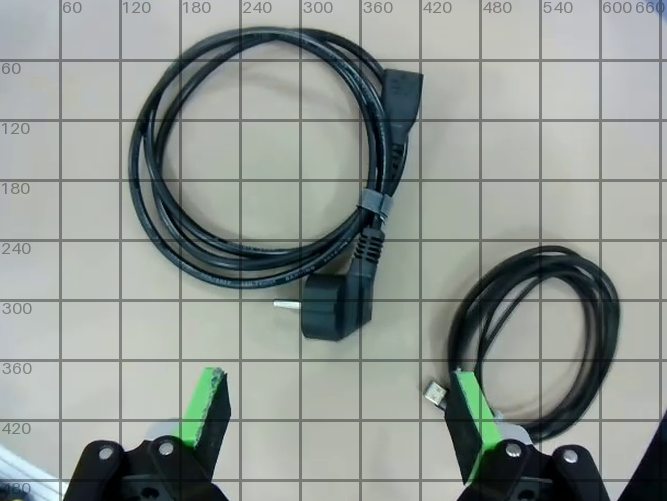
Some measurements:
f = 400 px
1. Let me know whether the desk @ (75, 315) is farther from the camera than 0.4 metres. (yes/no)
No
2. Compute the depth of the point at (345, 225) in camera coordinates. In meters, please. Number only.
0.22
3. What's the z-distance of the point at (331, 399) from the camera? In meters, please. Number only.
0.24
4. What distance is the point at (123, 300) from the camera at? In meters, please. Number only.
0.22
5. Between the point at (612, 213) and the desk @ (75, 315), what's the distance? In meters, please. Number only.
0.39
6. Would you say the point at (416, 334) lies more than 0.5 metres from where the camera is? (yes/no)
No
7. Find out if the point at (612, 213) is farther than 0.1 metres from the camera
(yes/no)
Yes
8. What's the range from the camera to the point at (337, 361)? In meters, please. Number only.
0.24
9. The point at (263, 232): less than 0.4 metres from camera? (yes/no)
Yes
